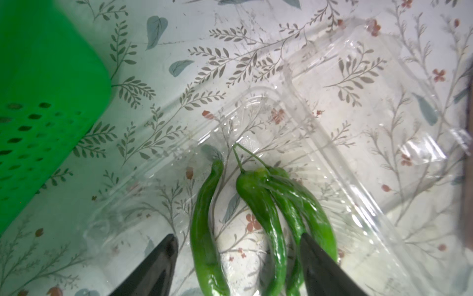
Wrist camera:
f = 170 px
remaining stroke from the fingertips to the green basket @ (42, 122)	2.8 centimeters
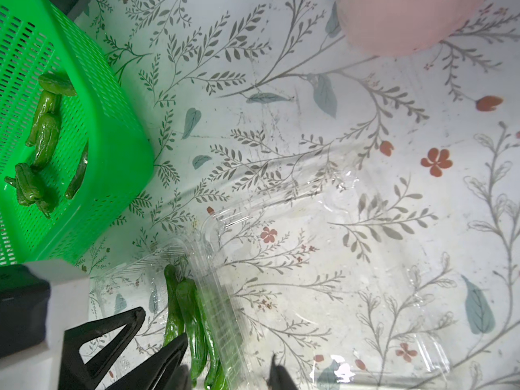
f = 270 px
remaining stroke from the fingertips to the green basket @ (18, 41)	31.7 centimeters
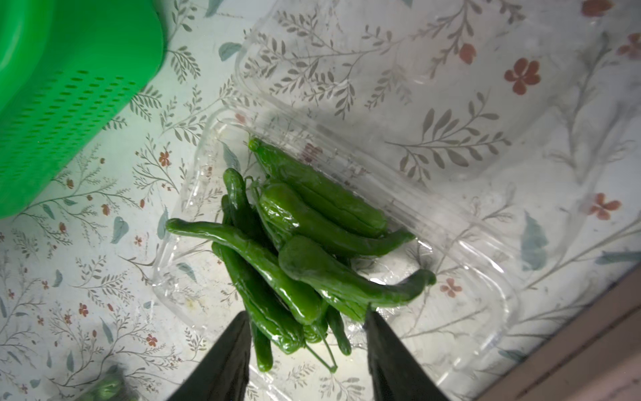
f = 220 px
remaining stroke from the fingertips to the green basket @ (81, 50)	9.0 centimeters
